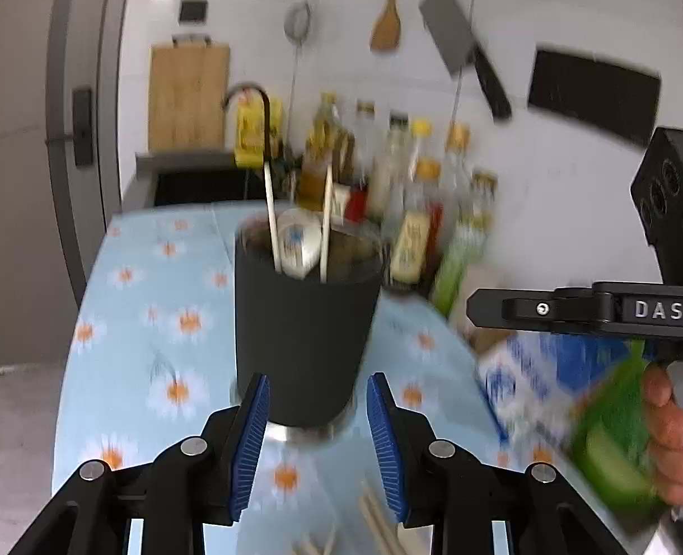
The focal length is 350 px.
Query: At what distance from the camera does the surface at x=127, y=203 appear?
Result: 69.2 centimeters
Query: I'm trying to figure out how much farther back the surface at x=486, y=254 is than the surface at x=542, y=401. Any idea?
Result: 15.6 centimeters
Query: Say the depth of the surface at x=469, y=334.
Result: 41.6 centimeters
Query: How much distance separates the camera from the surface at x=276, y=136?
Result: 108.5 centimeters
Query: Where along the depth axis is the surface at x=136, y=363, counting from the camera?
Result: 30.6 centimeters
